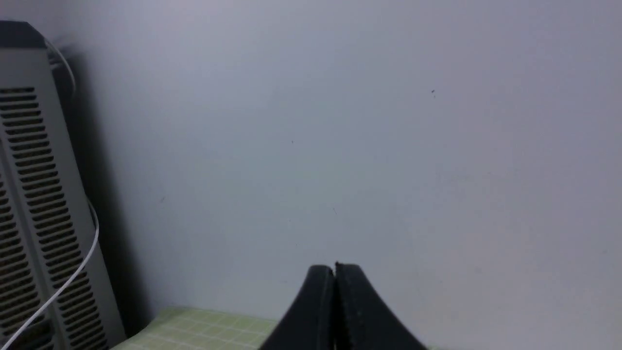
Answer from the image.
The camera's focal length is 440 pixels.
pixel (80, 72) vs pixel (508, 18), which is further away pixel (80, 72)
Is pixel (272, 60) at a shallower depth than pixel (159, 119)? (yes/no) yes
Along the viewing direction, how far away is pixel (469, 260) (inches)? around 14.6 inches
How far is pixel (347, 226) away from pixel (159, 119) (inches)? around 10.7 inches
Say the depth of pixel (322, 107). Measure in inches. around 15.8 inches
